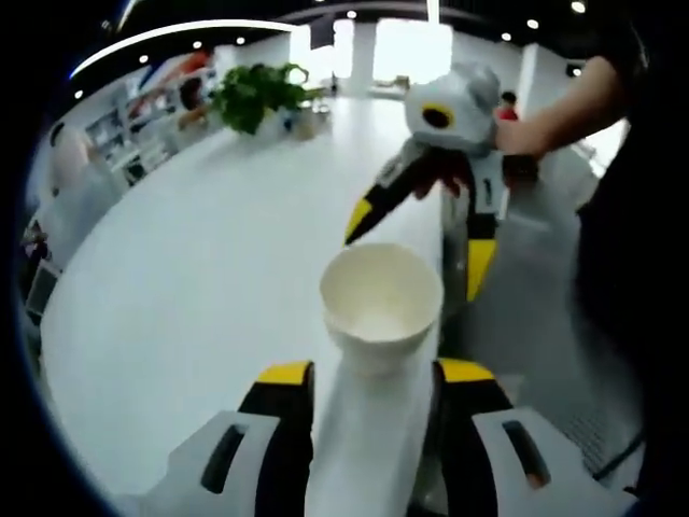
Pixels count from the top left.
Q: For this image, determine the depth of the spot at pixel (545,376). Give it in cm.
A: The spot at pixel (545,376) sits about 12.3 cm away.
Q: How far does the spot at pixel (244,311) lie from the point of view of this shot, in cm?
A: Its depth is about 23.9 cm.
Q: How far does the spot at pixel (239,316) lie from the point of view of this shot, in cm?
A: 23.4 cm or so.
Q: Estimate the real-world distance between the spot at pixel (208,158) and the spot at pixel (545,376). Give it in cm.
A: roughly 98.5 cm
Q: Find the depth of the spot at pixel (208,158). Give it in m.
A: 0.609 m, roughly.
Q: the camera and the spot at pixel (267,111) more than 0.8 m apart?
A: No
